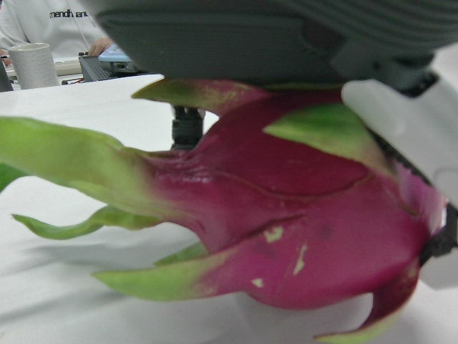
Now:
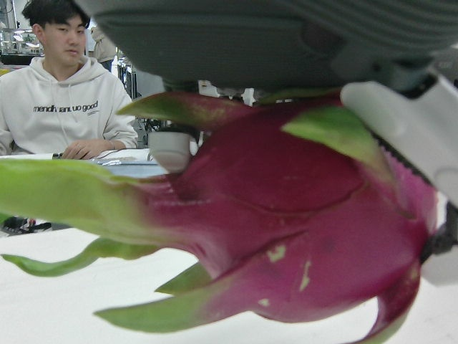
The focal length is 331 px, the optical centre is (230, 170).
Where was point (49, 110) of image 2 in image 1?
[65, 15]
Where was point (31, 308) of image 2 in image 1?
[99, 121]
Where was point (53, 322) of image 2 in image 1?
[123, 127]
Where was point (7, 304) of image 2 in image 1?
[74, 120]
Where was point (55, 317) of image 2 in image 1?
[124, 125]
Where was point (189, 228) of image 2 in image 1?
moved
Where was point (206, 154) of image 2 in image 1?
moved
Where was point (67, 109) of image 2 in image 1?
[84, 13]
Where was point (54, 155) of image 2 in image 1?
[80, 54]
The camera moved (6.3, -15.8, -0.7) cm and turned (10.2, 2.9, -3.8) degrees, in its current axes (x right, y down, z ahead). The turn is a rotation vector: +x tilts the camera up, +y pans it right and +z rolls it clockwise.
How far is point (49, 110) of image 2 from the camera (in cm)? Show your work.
Same point in image 1: (65, 15)
Lens distortion: small
Corrected for the turn = (65, 15) rotated by (-10.2, -2.9, 3.8) degrees = (64, 69)
Shift in y = 69 − 110 = -41 px
Pixels from centre = 69 − 170 = -101 px
Depth = (focal length × move down − pixels from centre × move ahead) ÷ shift = (331 × (-15.8) − (-101) × (-0.7)) ÷ (-41) = (-5229.8 − 70.7) ÷ (-41) = -5300.5 ÷ (-41) = 129.3 cm
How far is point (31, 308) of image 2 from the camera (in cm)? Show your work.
Same point in image 1: (99, 121)
Lens distortion: small
Corrected for the turn = (99, 121) rotated by (-10.2, -2.9, 3.8) degrees = (83, 171)
Shift in y = 171 − 308 = -137 px
Pixels from centre = 171 − 170 = 1 px
Depth = (focal length × move down − pixels from centre × move ahead) ÷ shift = (331 × (-15.8) − 1 × (-0.7)) ÷ (-137) = (-5229.8 − (-0.7)) ÷ (-137) = -5229.1 ÷ (-137) = 38.2 cm
